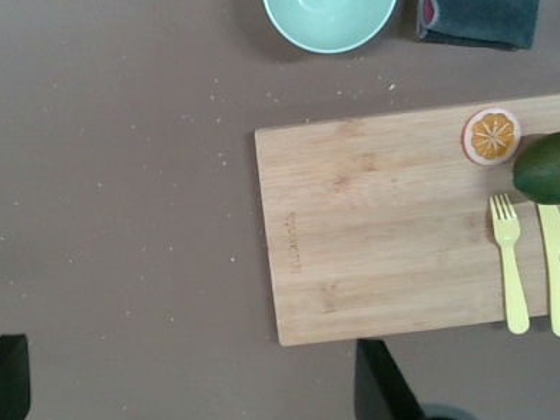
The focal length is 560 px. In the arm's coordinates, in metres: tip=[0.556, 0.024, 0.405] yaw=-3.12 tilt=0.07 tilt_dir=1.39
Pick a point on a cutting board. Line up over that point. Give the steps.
Cutting board: pixel (375, 201)
Spot straight below the gripper: (224, 135)
Offset right in the picture ~ 0.153 m
Offset up in the picture ~ -0.068 m
Picture right, in the arm's axes = (cos(yaw), sin(yaw)) = (cos(-3.12), sin(-3.12)) = (-1.000, -0.022)
Picture up, in the arm's axes = (-sin(yaw), cos(yaw)) = (0.022, -1.000)
Move = offset right * picture right + offset up * picture up = 0.153 * (-1.000, -0.022) + (-0.068) * (0.022, -1.000) = (-0.154, 0.065) m
Target = tip + move = (0.556, 0.024) + (-0.154, 0.065) = (0.402, 0.089) m
Distance to move = sqrt((-0.154)**2 + 0.065**2) = 0.167 m
Lined up before the move (within 0.02 m)? 0.167 >= 0.02, so no
